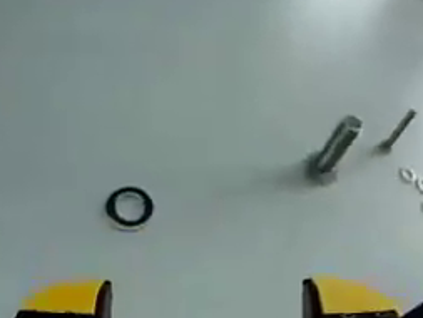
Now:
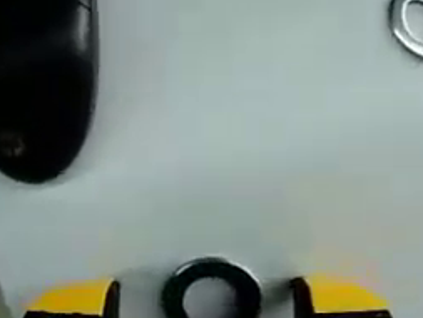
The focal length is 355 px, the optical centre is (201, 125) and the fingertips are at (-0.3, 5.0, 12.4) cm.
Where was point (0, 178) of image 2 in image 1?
out of view
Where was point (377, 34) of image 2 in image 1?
[96, 210]
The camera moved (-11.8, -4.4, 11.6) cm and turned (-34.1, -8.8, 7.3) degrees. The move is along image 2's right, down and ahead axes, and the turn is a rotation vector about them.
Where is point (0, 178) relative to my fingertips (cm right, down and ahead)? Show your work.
In image 1: out of view, so can't triangulate
Estimated depth ≈ 13.9 cm
Right of the camera ≈ -9.0 cm
Down from the camera ≈ 2.3 cm
Offset = (right, down, depth) - fingertips = (-9.0, 2.3, 13.9) - (-0.3, 5.0, 12.4) = (-8.7, -2.7, 1.5) cm
Between the fingers? no
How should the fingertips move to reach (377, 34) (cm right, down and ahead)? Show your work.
In image 1: (96, 210)
Lens distortion: too large to triangulate
Estimated depth ≈ 14.3 cm
Right of the camera ≈ 7.9 cm
Down from the camera ≈ -4.1 cm
Offset = (right, down, depth) - fingertips = (7.9, -4.1, 14.3) - (-0.3, 5.0, 12.4) = (8.2, -9.1, 1.9) cm
Between the fingers? no
